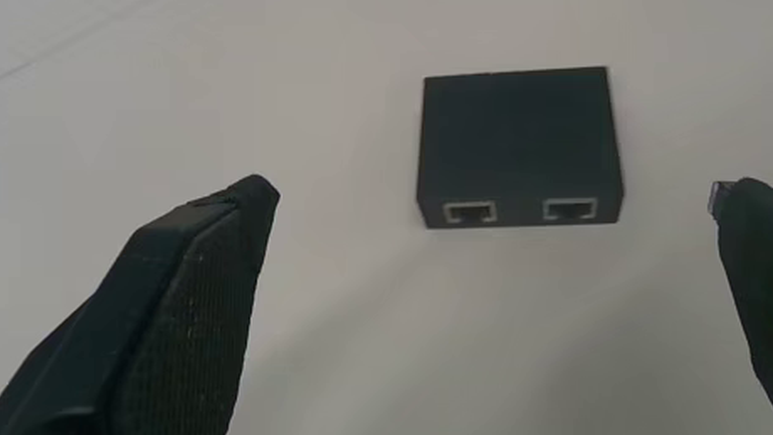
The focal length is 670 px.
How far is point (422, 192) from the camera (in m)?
0.17
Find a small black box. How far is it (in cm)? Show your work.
Position in the image: (523, 148)
Edges: (418, 152), (617, 145)
Apparent size = √((617 - 418)² + (152 - 145)²) = 199 px
Real size ≈ 5.2 cm
Distance = focal length × real size / apparent size = 670 × 5.2 / 199 = 17.5 cm
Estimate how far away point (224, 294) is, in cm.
8.0
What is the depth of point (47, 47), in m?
0.27
